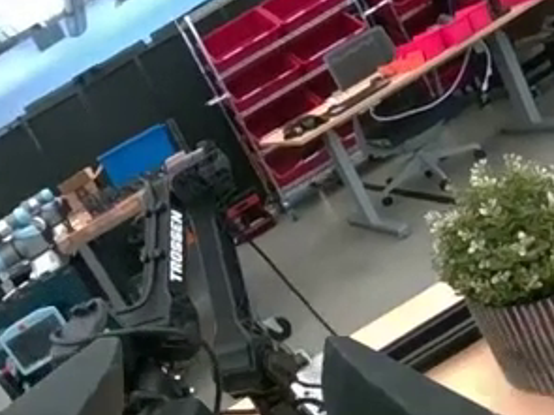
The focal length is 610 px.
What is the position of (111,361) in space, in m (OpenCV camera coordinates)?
(-0.025, 0.024, 0.089)

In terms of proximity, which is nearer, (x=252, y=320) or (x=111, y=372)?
(x=111, y=372)

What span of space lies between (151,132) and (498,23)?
1.930m

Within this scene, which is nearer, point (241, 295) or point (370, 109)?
point (241, 295)

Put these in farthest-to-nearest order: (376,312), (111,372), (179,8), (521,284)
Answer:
(179,8) → (376,312) → (521,284) → (111,372)

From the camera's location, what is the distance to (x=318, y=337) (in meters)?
2.798

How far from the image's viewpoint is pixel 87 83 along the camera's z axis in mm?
4431

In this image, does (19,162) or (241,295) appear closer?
(241,295)

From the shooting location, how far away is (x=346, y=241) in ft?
12.376

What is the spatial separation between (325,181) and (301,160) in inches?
9.56

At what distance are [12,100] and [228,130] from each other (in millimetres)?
1684

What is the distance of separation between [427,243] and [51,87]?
3.008 m

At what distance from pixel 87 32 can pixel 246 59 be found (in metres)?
1.253

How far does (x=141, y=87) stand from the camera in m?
4.519

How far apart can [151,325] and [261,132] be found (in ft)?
13.037

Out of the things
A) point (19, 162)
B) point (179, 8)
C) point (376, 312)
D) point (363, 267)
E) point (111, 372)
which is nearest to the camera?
point (111, 372)

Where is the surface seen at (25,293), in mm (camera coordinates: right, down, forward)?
(-1120, 381, 2534)

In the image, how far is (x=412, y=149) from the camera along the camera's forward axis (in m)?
4.232

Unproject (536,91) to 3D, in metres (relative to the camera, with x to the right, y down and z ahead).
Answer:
(1.709, -0.773, 4.564)

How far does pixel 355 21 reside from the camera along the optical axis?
185.33 inches

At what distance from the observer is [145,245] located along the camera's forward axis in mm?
705

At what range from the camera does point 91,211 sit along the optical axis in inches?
113.16

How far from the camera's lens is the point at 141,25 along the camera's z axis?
4.663 m
